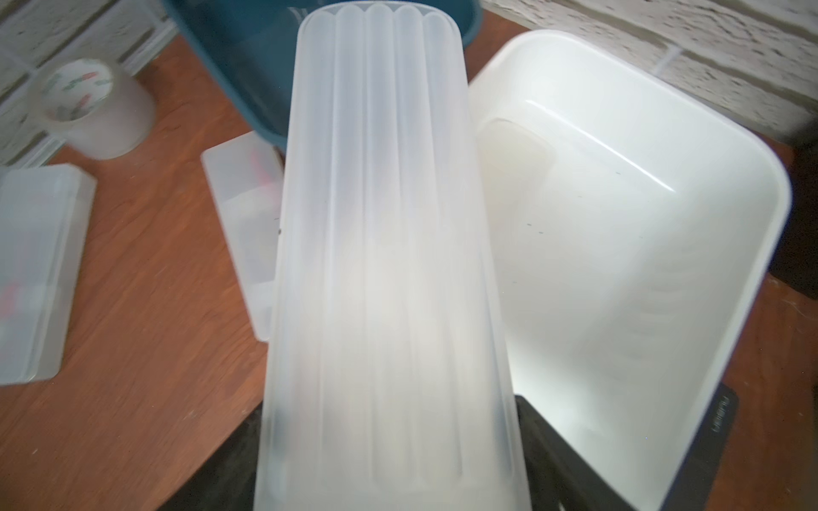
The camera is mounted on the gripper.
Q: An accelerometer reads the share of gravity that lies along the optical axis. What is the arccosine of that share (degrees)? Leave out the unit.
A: 16
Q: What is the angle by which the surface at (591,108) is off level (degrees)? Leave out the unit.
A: 71
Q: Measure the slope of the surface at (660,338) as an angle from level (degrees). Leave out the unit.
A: 87
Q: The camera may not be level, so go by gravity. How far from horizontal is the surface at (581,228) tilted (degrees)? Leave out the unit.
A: 3
